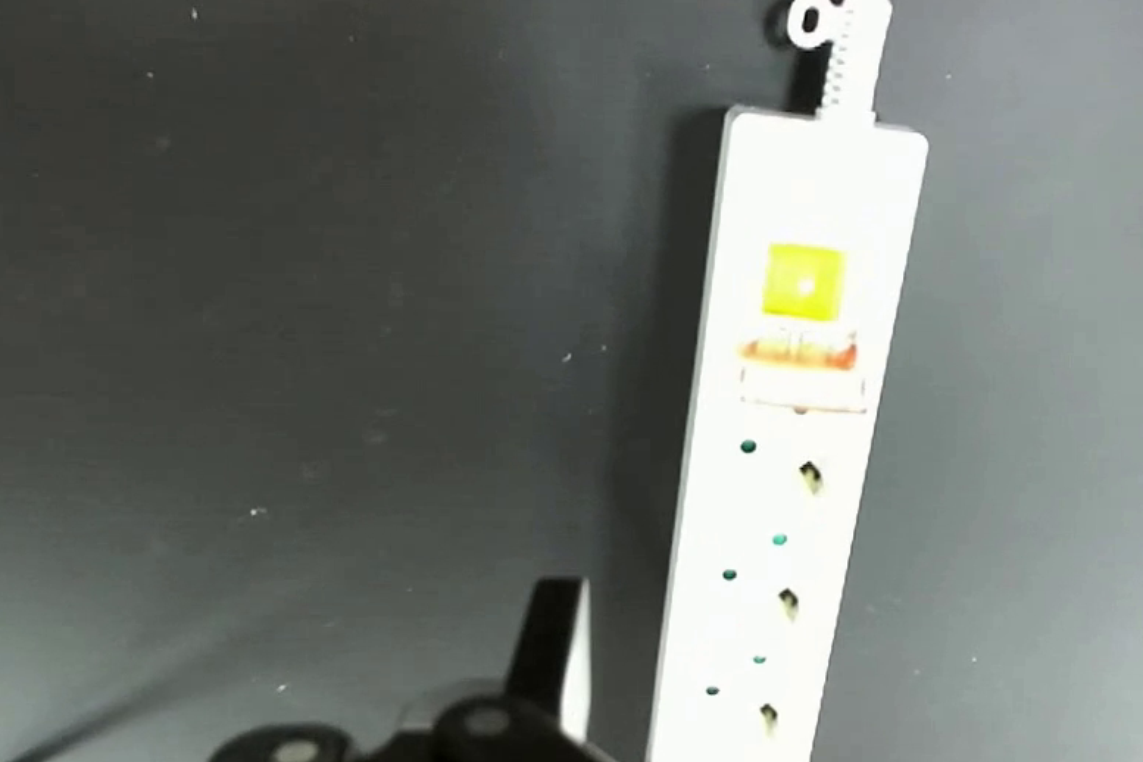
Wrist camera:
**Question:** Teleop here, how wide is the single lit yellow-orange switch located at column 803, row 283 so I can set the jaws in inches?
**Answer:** I'd say 0.8 in.

